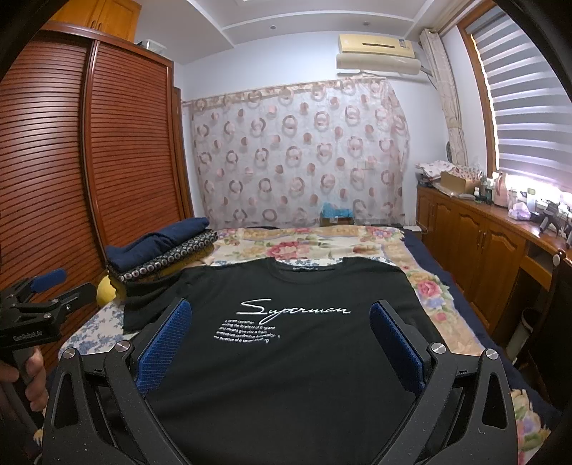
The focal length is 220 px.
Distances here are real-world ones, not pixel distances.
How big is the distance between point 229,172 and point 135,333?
7.115ft

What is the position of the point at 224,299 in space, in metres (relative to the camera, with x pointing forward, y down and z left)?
(0.415, 0.123, 0.110)

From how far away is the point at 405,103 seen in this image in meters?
1.704

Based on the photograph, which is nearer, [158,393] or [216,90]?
[158,393]

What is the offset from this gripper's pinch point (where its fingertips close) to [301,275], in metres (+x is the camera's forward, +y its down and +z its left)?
(0.361, 0.049, -0.046)

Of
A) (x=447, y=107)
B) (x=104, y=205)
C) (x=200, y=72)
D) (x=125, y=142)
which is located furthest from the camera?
(x=200, y=72)

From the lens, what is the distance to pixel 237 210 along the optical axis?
240.8 cm

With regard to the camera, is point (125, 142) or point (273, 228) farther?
point (273, 228)

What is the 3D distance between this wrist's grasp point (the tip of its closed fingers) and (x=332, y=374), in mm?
180

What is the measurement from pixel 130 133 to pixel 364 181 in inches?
80.44

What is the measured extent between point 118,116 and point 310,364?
51.73 inches

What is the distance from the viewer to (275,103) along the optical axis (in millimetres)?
1963

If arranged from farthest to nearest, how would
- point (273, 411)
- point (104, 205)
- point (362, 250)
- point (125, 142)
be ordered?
1. point (362, 250)
2. point (125, 142)
3. point (104, 205)
4. point (273, 411)

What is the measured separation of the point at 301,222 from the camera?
7.669ft

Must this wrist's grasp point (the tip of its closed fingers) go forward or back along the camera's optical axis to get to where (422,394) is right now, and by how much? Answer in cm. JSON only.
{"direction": "back", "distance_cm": 8.7}

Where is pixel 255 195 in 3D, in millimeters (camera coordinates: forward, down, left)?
(2322, -451, 267)

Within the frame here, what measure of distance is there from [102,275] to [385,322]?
1.093 meters

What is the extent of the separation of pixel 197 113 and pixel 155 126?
1.218 meters

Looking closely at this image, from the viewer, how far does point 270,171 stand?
221.7 cm

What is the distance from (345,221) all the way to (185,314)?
6.706 ft

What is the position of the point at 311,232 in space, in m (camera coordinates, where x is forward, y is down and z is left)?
(1.565, -0.035, -0.225)

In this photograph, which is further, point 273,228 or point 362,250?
point 273,228

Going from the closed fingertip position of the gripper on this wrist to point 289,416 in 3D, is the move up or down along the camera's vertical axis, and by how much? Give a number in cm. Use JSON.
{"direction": "down", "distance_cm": 15.5}

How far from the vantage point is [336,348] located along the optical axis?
268 millimetres

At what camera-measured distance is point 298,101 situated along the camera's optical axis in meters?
1.924

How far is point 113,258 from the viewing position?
0.430m

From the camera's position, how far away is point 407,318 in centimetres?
29.3
